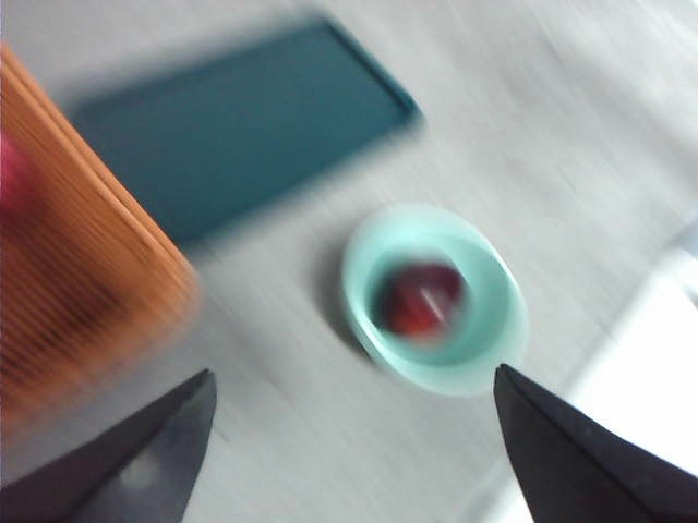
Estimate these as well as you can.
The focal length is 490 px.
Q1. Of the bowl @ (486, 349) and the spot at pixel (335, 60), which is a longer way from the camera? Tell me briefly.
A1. It would be the spot at pixel (335, 60).

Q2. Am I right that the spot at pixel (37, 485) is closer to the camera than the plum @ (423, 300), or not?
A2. Yep

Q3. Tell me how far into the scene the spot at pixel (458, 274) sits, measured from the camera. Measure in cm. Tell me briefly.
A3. I'd say 33.4 centimeters.

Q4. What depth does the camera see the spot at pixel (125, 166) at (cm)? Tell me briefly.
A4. 35.4 centimeters from the camera.

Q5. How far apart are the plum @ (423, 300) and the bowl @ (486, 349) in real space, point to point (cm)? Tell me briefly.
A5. The distance is about 6.0 centimeters.

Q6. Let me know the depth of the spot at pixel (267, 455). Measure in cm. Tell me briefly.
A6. Looks like 30.0 centimeters.

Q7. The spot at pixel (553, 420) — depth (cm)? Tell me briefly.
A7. 9.2 centimeters, roughly.

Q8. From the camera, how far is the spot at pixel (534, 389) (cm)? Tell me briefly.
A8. I'd estimate 10.6 centimeters.

